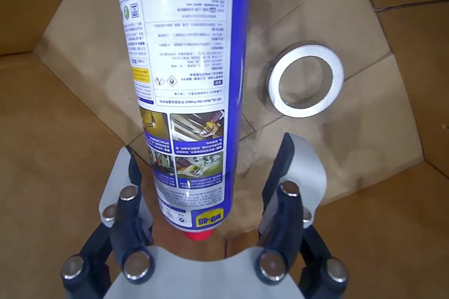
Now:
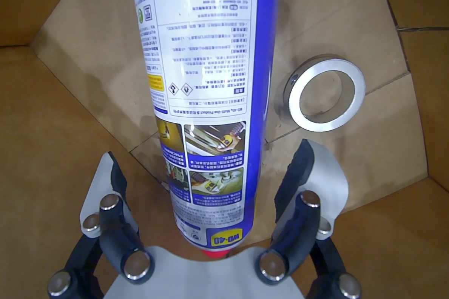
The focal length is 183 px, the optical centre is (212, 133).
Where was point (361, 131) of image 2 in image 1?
[347, 116]
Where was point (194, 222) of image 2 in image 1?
[180, 206]
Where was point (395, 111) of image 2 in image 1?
[381, 94]
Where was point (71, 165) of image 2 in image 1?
[74, 156]
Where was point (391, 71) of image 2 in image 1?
[373, 54]
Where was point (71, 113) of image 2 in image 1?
[73, 110]
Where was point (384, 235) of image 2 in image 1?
[377, 220]
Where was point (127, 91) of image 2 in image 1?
[121, 88]
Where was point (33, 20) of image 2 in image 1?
[34, 29]
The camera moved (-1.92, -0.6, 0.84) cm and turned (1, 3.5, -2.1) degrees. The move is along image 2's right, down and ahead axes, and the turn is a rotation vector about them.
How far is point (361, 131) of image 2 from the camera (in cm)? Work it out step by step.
Same point in image 1: (347, 116)
Lens distortion: too large to triangulate
Estimated depth ≈ 14.2 cm
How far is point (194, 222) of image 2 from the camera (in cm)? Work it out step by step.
Same point in image 1: (180, 206)
Lens distortion: small
Corrected for the turn = (180, 206) rotated by (-1, -3.5, 2.1) degrees = (165, 209)
Parallax in x = 165 - 194 = -29 px
Pixels from centre = 165 - 212 = -47 px
Depth = (focal length × move right - pixels from centre × move ahead) / parallax = (183 × (-1.92) - (-47) × 0.84) / (-29) = (-351.36 - (-39.48)) / (-29) = -311.88 / (-29) = 10.8 cm
